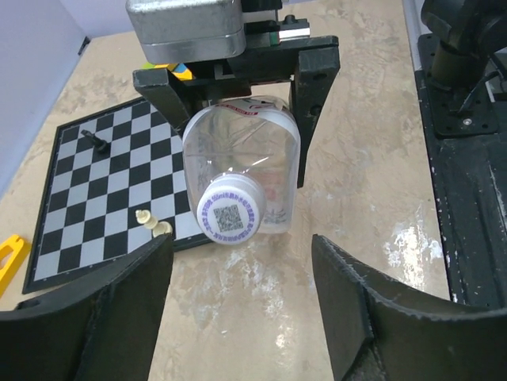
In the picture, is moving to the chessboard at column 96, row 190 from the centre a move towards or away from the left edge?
Towards.
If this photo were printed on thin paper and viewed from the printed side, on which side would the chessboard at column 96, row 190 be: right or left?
Left.
